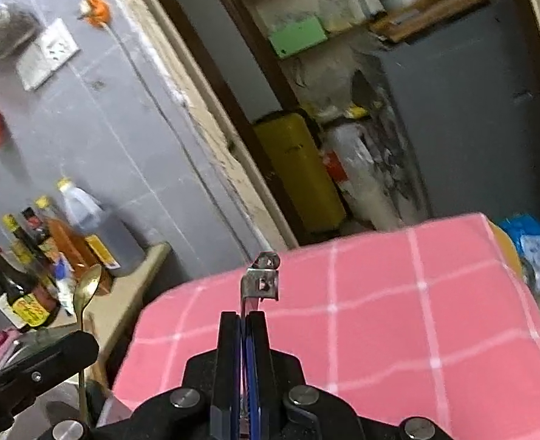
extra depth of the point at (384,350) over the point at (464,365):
5.7 centimeters
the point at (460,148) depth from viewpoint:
95.2 centimeters
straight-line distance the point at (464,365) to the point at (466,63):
84.6 centimeters
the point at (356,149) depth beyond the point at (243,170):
81.3 centimeters
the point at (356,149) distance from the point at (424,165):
55.4 centimeters
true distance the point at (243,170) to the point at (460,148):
65.0 centimeters
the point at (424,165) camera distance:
99.9 centimeters
